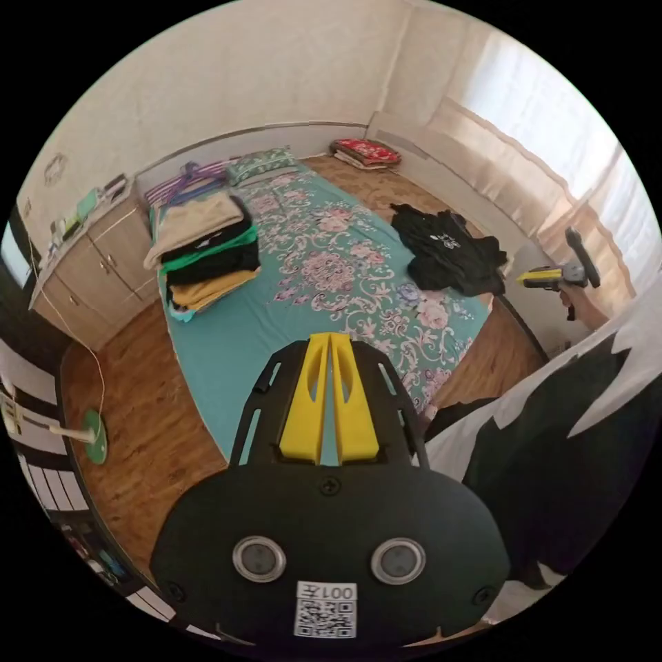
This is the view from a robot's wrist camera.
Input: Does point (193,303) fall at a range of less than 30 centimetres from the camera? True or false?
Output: false
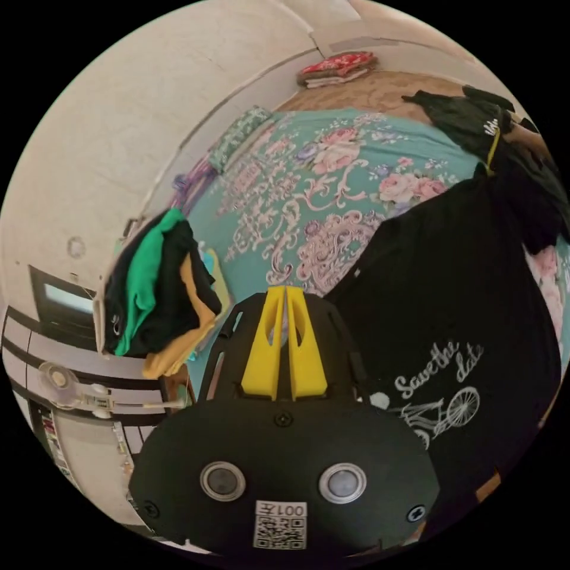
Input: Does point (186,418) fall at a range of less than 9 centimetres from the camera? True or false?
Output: true
